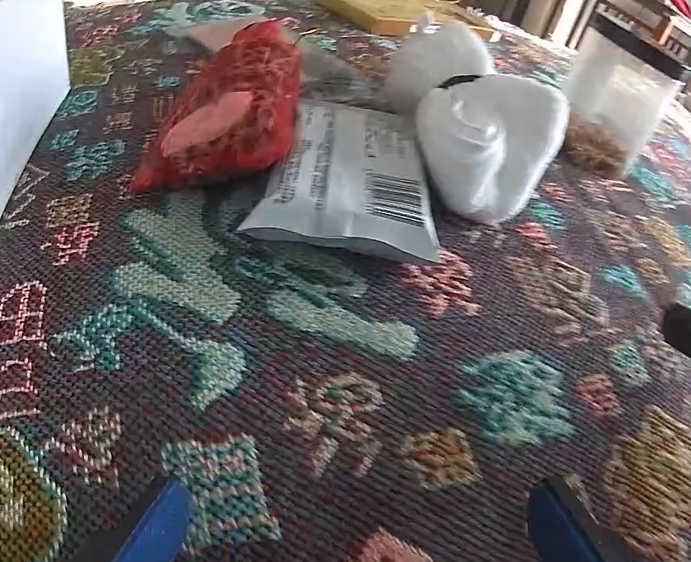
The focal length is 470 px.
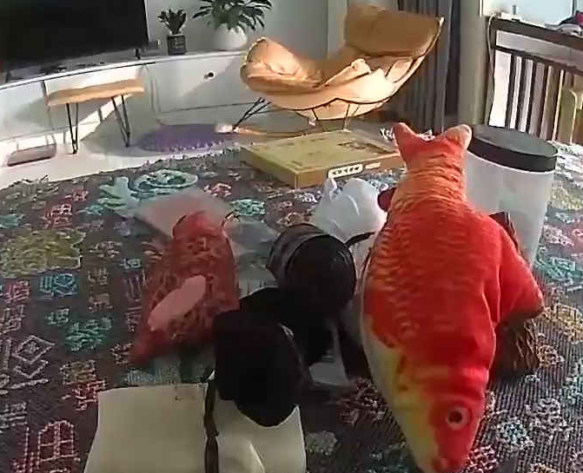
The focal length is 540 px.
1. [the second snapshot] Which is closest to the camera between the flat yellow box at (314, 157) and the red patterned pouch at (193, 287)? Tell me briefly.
The closer one is the red patterned pouch.
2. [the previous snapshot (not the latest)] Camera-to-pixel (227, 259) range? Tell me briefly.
Pixel (227, 259) sits about 7.6in away.
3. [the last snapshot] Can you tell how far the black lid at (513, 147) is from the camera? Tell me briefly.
Close to 16.5in.
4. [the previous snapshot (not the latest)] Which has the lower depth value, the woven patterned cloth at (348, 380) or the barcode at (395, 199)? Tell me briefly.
The woven patterned cloth is in front.
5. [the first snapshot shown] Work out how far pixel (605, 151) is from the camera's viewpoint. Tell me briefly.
Around 12.6in.
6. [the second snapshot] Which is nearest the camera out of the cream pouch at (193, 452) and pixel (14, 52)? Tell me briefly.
Going with the cream pouch at (193, 452).
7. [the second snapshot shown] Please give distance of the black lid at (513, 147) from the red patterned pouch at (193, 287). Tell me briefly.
I'd say 11.2in.
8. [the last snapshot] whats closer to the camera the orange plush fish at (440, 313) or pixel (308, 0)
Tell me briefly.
The orange plush fish at (440, 313), it seems.
